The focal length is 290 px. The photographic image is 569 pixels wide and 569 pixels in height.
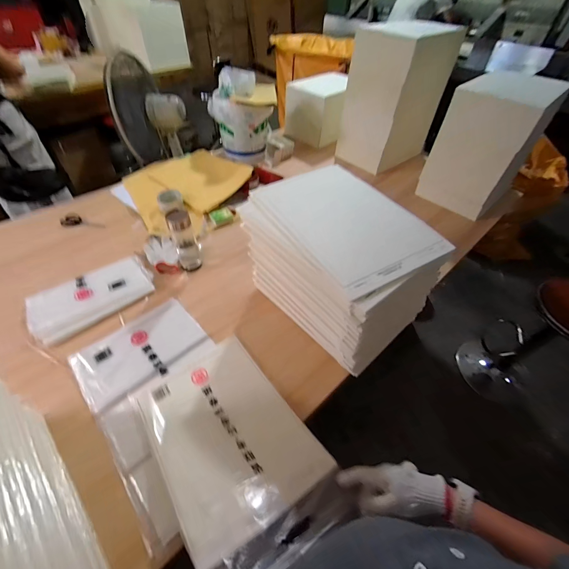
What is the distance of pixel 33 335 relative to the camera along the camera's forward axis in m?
0.73

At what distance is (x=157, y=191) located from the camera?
1147mm

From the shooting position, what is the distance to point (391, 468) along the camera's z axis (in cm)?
45.7

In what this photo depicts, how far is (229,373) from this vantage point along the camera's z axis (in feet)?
2.23

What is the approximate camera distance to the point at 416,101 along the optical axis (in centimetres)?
137.4

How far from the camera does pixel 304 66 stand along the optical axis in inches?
81.53

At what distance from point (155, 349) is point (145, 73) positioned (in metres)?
1.19

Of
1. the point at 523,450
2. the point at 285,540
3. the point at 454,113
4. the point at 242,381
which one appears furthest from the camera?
the point at 523,450

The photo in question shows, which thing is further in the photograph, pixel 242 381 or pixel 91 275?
pixel 91 275

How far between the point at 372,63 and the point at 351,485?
1295 mm

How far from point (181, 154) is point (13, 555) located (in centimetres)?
145.5

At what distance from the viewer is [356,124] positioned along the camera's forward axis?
1.22 metres

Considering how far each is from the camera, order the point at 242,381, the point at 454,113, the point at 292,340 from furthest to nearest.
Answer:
the point at 454,113 → the point at 292,340 → the point at 242,381

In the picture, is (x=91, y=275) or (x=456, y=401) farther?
(x=456, y=401)

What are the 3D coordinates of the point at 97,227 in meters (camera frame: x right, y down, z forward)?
(-0.688, -0.210, 1.061)

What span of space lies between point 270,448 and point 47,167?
7.636 feet

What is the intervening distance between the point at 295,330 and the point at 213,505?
40.6 centimetres

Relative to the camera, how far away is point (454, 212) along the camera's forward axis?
110.7 cm

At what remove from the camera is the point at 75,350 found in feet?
2.36

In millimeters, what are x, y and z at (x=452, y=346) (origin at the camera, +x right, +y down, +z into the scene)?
(981, 359, 1677)

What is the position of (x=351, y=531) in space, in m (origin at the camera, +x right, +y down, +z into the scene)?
(0.064, 0.236, 0.275)

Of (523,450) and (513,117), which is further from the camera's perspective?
(523,450)

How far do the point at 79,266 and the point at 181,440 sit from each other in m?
0.71
